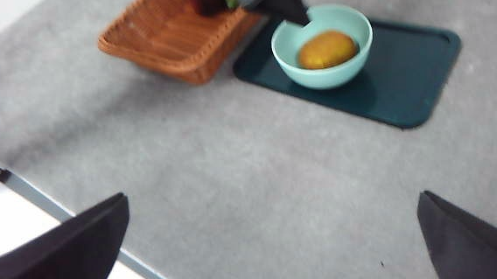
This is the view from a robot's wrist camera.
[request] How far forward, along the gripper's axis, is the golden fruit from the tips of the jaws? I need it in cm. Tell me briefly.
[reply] About 36.4 cm, forward only.
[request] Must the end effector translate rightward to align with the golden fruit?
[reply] yes
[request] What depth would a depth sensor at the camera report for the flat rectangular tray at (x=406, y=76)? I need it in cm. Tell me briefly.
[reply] Depth: 47.7 cm.
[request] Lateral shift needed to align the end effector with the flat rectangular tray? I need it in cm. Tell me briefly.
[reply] 16.1 cm right or so.
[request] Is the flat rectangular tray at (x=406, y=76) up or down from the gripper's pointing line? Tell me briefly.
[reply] It's down.
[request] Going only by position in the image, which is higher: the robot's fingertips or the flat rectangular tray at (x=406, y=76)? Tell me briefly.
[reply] In the image, the flat rectangular tray at (x=406, y=76) appears higher than the robot's fingertips.
